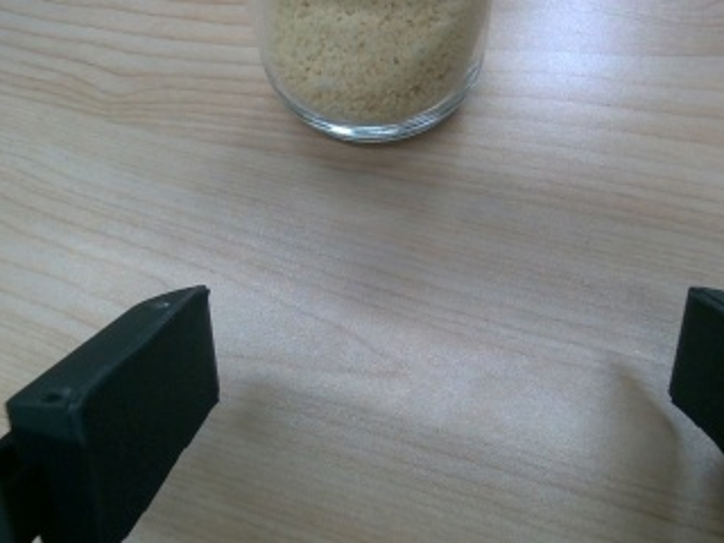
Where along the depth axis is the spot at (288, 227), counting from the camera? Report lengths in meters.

That's 0.126 meters.

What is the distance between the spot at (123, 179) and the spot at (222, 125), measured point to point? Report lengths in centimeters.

That's roughly 3.1 centimeters.

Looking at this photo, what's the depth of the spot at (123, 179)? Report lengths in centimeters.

The depth is 13.8 centimeters.

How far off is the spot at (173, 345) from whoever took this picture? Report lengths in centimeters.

About 7.3 centimeters from the camera.

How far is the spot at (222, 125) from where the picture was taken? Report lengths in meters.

That's 0.145 meters.

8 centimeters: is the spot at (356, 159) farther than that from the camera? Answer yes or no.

yes

